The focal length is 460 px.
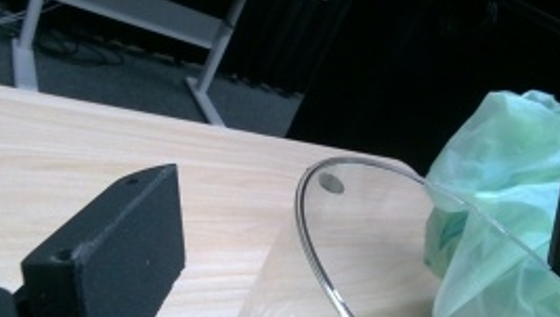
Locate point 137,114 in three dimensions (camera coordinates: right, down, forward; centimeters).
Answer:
(-14.7, -4.6, 49.1)

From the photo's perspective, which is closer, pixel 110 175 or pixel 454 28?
pixel 110 175

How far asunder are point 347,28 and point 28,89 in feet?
3.68

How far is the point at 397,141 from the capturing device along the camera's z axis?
1.74 metres

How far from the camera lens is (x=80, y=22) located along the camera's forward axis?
2213 millimetres

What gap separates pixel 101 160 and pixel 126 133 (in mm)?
58

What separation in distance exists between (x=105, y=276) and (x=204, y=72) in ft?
7.31

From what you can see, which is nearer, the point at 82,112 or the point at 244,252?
the point at 244,252

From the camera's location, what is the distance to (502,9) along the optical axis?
4.713ft

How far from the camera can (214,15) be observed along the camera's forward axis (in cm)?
233.4

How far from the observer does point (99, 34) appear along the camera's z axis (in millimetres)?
2292

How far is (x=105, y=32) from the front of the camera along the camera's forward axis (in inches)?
90.68

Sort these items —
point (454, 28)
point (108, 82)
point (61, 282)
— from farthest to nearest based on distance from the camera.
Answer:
point (108, 82) → point (454, 28) → point (61, 282)

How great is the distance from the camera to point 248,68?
8.995 ft

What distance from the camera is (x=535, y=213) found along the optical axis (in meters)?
0.26

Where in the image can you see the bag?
(514, 221)

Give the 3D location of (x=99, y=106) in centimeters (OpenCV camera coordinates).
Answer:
(-17.8, -5.2, 47.0)

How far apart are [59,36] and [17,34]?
0.621 feet
